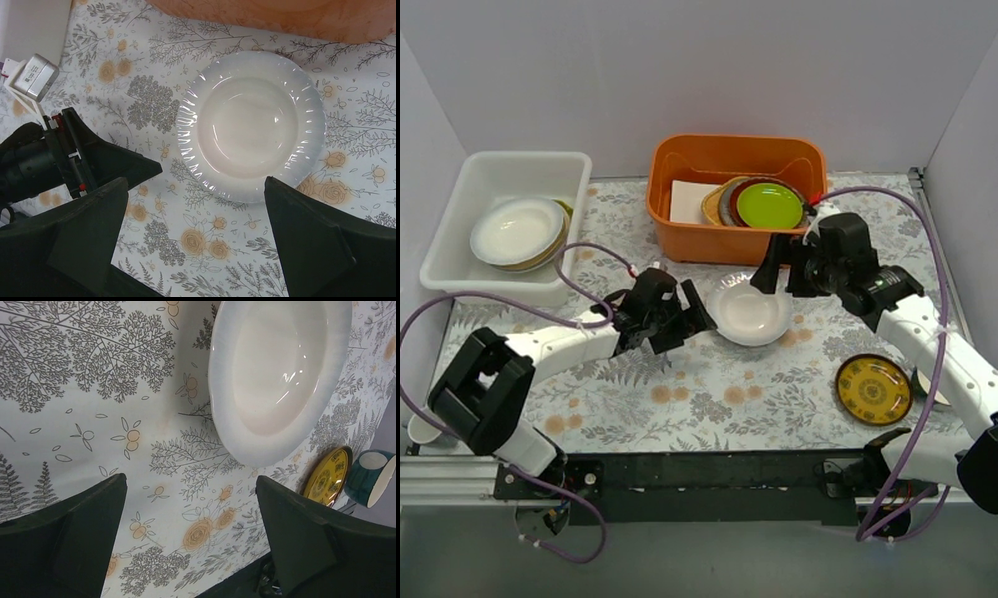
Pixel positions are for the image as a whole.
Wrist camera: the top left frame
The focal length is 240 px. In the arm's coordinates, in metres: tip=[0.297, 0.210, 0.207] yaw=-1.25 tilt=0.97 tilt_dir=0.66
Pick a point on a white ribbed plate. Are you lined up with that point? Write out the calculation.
White ribbed plate: at (250, 127)
Going straight down, the gripper lands at: (258, 168)
Offset right in the picture ≈ -0.010 m
Offset up in the picture ≈ 0.052 m
Picture right, in the arm's axes = (cos(yaw), sin(yaw)) = (cos(-1.25), sin(-1.25)) = (0.315, -0.949)
Picture up, in the arm's axes = (-sin(yaw), cos(yaw)) = (0.949, 0.315)
Move = offset right × picture right + offset up × picture up = -0.010 × (0.315, -0.949) + 0.052 × (0.949, 0.315) = (0.046, 0.026) m
New position = tip + move = (0.297, 0.210) + (0.046, 0.026) = (0.343, 0.236) m
Distance to move = √(0.046² + 0.026²) = 0.053 m
Lined up (within 0.02 m)? 0.053 ≥ 0.02, so no
